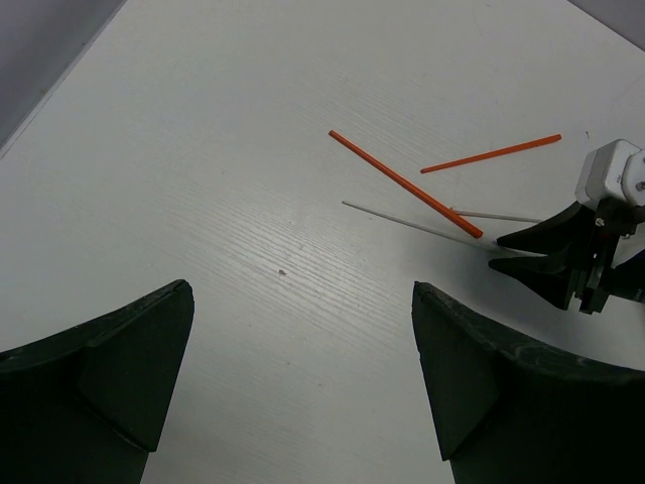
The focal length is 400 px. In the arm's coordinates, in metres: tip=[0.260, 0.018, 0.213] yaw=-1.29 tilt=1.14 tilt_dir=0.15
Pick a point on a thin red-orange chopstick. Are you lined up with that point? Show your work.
Thin red-orange chopstick: pixel (388, 171)
Where the gripper would land if it went straight down: (249, 318)
Gap right in the image ≈ 0.132 m
Gap up in the image ≈ 0.147 m
Image right, in the arm's axes = (cos(yaw), sin(yaw)) = (cos(-1.29), sin(-1.29)) = (0.277, -0.961)
Image up, in the arm's axes = (-sin(yaw), cos(yaw)) = (0.961, 0.277)
Move = gap right × image right + gap up × image up = 0.132 × (0.277, -0.961) + 0.147 × (0.961, 0.277) = (0.178, -0.086) m
New position = tip + move = (0.260, 0.018) + (0.178, -0.086) = (0.438, -0.068) m
Distance to move = √(0.178² + (-0.086)²) = 0.198 m
Lined up (within 0.02 m)? 0.198 ≥ 0.02, so no
